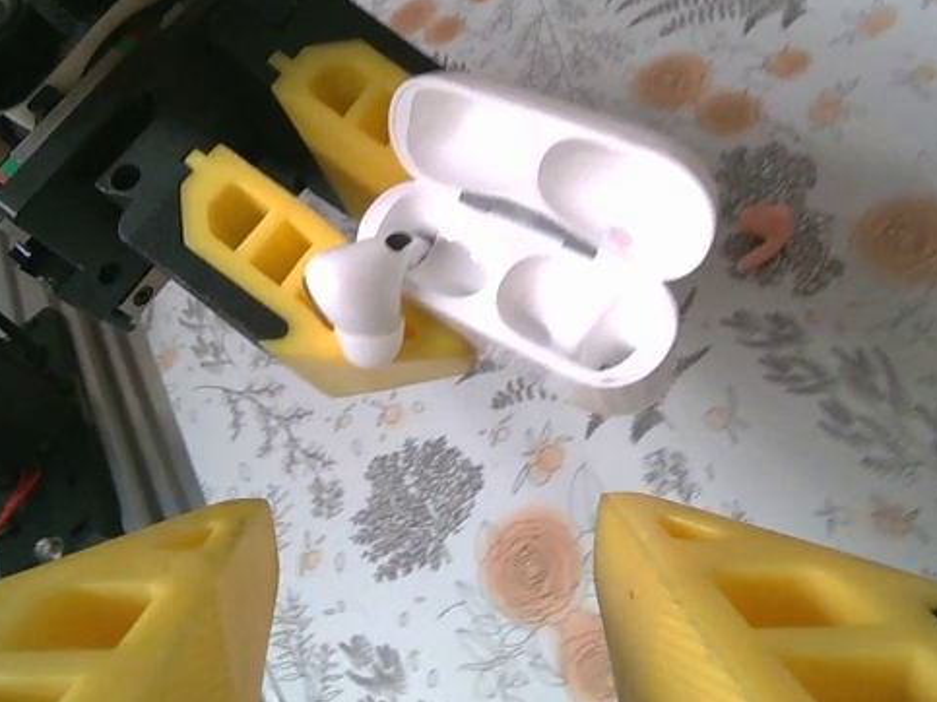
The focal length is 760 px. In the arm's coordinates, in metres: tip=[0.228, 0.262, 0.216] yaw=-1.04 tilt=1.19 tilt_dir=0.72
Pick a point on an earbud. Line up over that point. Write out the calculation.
Earbud: pixel (354, 282)
Going straight down, the gripper lands: below the picture
Error right in the picture ≈ -0.013 m
Error up in the picture ≈ 0.043 m
Picture right, in the arm's axes = (cos(yaw), sin(yaw)) = (cos(-1.04), sin(-1.04)) = (0.506, -0.862)
Picture up, in the arm's axes = (-sin(yaw), cos(yaw)) = (0.862, 0.506)
Move = error right * picture right + error up * picture up = -0.013 * (0.506, -0.862) + 0.043 * (0.862, 0.506) = (0.030, 0.033) m
New position = tip + move = (0.228, 0.262) + (0.030, 0.033) = (0.258, 0.295) m
Distance to move = sqrt(0.030^2 + 0.033^2) = 0.045 m
Already lined up (within 0.02 m)? 0.045 >= 0.02, so no
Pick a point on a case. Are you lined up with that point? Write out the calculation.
Case: pixel (565, 214)
Going straight down, the gripper lands: below the picture
Error right in the picture ≈ 0.022 m
Error up in the picture ≈ 0.049 m
Picture right, in the arm's axes = (cos(yaw), sin(yaw)) = (cos(-1.04), sin(-1.04)) = (0.506, -0.862)
Picture up, in the arm's axes = (-sin(yaw), cos(yaw)) = (0.862, 0.506)
Move = error right * picture right + error up * picture up = 0.022 * (0.506, -0.862) + 0.049 * (0.862, 0.506) = (0.053, 0.006) m
New position = tip + move = (0.228, 0.262) + (0.053, 0.006) = (0.281, 0.268) m
Distance to move = sqrt(0.053^2 + 0.006^2) = 0.053 m
Lined up (within 0.02 m)? 0.053 >= 0.02, so no
